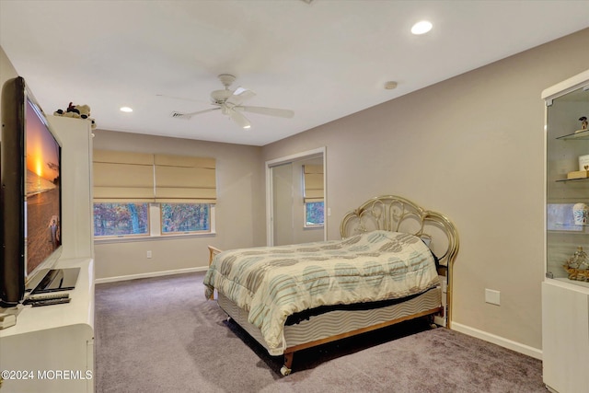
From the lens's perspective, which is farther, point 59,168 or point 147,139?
point 147,139

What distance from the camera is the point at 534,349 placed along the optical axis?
2.46 m

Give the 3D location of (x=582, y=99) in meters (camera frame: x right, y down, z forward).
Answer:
(1.82, -0.61, 1.98)

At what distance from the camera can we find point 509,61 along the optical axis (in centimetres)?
262

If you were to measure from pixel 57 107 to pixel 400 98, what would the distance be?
4.02 meters

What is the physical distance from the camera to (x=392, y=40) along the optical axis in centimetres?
231

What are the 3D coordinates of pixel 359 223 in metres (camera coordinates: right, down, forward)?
(0.86, 0.35, 4.14)

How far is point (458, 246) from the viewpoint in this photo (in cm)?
298

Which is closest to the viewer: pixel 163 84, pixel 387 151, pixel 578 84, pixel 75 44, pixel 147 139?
pixel 578 84

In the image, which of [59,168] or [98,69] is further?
[98,69]

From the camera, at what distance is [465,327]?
2.93 metres

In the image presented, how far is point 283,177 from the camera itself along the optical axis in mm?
6074

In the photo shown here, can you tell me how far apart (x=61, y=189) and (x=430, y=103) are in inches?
131

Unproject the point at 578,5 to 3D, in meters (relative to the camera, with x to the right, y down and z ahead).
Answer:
(1.76, -1.18, 1.93)

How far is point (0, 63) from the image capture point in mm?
2324

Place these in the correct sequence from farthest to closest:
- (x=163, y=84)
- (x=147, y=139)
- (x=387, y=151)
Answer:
(x=147, y=139)
(x=387, y=151)
(x=163, y=84)

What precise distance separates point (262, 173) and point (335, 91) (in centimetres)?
336

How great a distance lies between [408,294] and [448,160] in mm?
1369

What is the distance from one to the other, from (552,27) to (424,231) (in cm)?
196

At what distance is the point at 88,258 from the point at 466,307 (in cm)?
323

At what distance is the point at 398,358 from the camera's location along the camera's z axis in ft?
8.06

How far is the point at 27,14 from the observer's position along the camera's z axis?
1.94 m

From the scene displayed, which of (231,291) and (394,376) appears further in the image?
(231,291)
